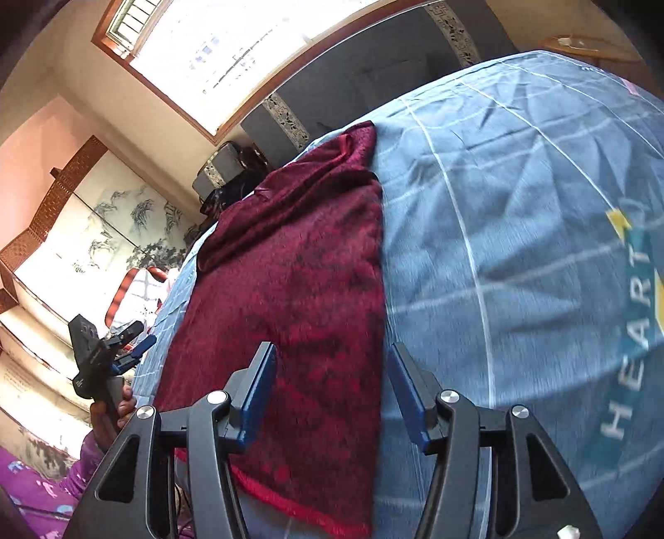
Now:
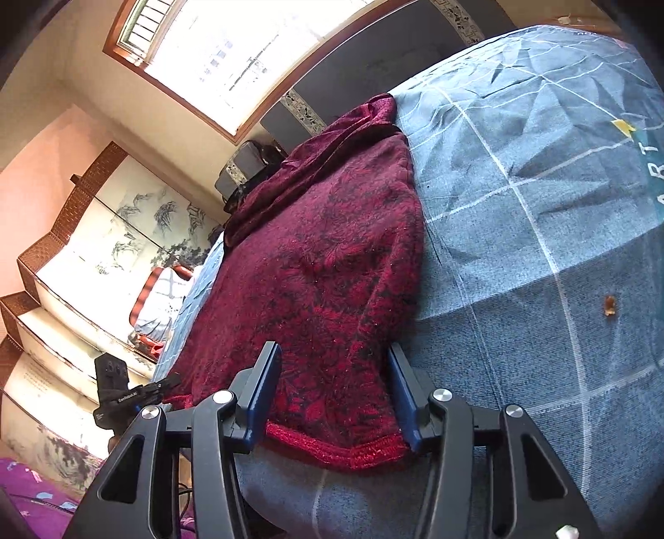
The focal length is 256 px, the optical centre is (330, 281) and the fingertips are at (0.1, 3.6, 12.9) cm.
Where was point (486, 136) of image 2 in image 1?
[464, 212]
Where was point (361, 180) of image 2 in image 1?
[329, 243]
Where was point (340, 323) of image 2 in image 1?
[303, 406]
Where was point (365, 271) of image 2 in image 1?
[326, 361]
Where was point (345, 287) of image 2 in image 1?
[307, 372]
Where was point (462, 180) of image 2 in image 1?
[429, 267]
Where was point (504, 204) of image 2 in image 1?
[464, 313]
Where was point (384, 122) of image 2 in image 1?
[360, 167]
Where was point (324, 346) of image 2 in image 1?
[289, 424]
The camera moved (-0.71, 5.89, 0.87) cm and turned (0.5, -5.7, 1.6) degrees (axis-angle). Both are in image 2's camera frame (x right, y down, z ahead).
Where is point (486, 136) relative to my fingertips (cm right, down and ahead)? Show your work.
Match in image 1: (464, 212)
Lens distortion: too large to triangulate
Estimated depth ~ 14.8 cm
Right of the camera ~ 12.2 cm
Down from the camera ~ -11.3 cm
From the fingertips = (right, down, depth) - fingertips = (12.2, -11.3, 14.8) - (0.1, 3.6, 12.9) = (12.1, -14.9, 1.9) cm
Would closing now pinch that exact spot? no
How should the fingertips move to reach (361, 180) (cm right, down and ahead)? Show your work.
Match in image 1: (329, 243)
Lens distortion: too large to triangulate
Estimated depth ~ 22.5 cm
Right of the camera ~ 2.9 cm
Down from the camera ~ -9.4 cm
From the fingertips = (right, down, depth) - fingertips = (2.9, -9.4, 22.5) - (0.1, 3.6, 12.9) = (2.8, -13.0, 9.6) cm
Would closing now pinch that exact spot? no
